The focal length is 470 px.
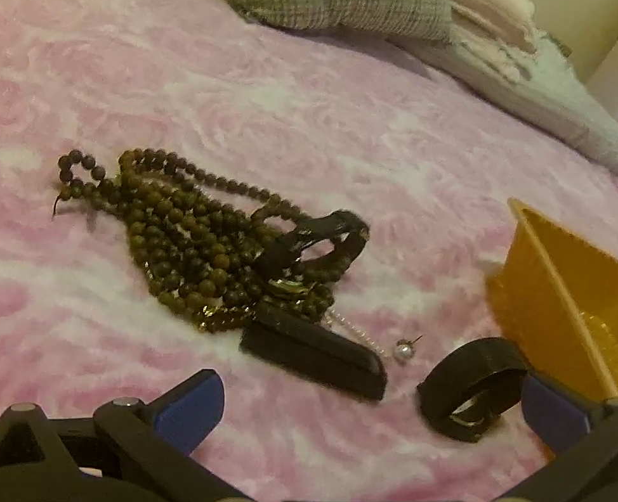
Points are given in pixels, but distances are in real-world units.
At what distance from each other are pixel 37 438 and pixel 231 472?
0.097 meters

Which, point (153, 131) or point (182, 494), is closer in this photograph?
point (182, 494)

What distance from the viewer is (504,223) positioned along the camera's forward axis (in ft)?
1.587

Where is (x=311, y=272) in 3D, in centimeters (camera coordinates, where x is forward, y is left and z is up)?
(25.4, -0.1, -1.2)

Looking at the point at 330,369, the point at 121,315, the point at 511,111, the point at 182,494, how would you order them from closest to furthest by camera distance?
the point at 182,494, the point at 121,315, the point at 330,369, the point at 511,111

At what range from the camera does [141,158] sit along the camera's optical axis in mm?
267

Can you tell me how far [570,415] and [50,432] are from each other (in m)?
0.113

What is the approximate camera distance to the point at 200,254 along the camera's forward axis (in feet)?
0.741

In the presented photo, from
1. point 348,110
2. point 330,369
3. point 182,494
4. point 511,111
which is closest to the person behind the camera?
point 182,494

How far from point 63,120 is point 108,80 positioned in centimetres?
7.6

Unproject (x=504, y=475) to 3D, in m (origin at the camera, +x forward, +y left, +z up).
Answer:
(0.210, -0.099, -0.118)

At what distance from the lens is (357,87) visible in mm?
576

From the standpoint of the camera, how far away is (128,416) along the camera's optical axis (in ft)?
0.294

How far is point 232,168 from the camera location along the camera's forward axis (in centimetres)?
32.8

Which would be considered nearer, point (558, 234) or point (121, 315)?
point (121, 315)

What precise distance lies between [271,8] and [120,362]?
0.561 metres

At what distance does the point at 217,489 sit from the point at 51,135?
0.867 ft

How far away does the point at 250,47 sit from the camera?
519 millimetres

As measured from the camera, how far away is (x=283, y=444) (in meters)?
0.178

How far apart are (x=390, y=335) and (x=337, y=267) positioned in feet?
0.166

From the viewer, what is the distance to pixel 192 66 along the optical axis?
1.361ft

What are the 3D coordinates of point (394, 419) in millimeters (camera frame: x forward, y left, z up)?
(217, -40, -82)

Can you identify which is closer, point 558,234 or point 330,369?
point 330,369
